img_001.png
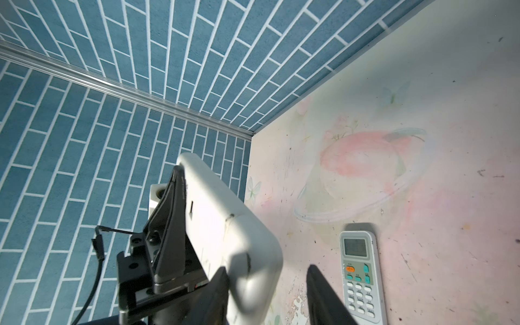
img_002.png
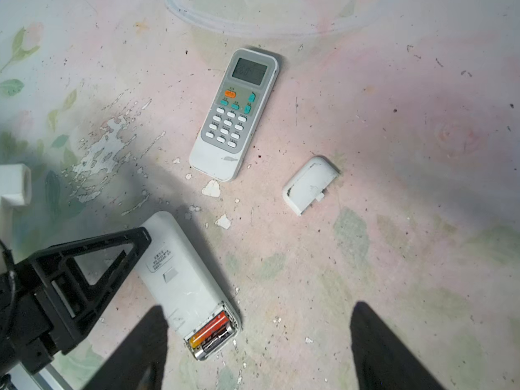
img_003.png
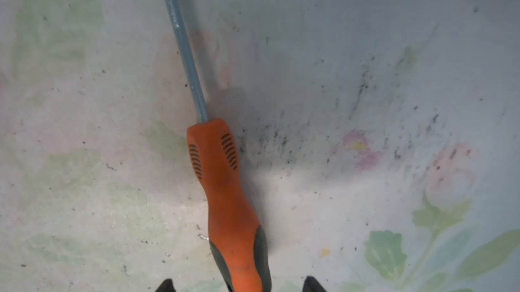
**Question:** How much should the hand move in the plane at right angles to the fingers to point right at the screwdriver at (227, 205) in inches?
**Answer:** Left: 0.1 in / up: 1.0 in.

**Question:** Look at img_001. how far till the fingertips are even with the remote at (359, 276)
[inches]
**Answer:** 4.2 in.

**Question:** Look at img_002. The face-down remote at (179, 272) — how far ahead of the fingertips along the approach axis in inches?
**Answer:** 5.5 in.

